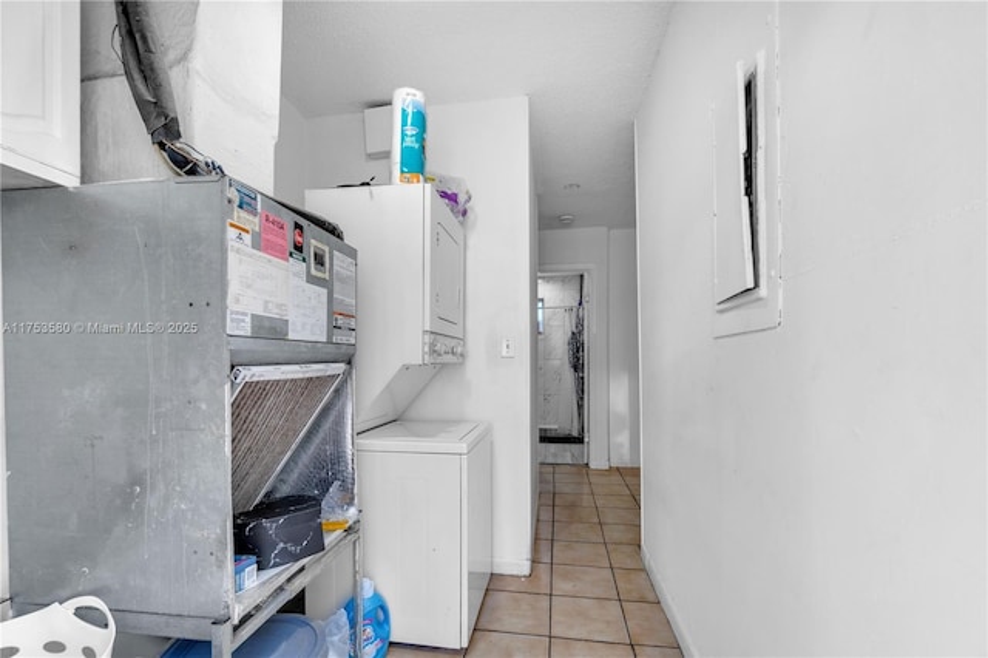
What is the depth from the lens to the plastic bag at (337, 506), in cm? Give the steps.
Opposite edges: (338, 480), (338, 531)
True span across the line of sight ≈ 17.3 cm
Span in the image = 531 - 480 = 51 px
Focal length ≈ 470 px
Distance = focal length * true span / span in the image = 470 * 17.3 / 51 = 159.4 cm
